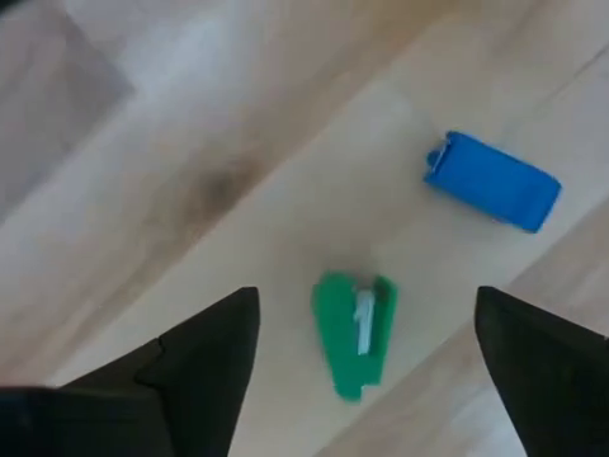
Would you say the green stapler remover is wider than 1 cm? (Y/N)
Y
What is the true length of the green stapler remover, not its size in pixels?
Maybe 3.9 cm.
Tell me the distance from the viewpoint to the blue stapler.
Somewhere near 12.1 cm.
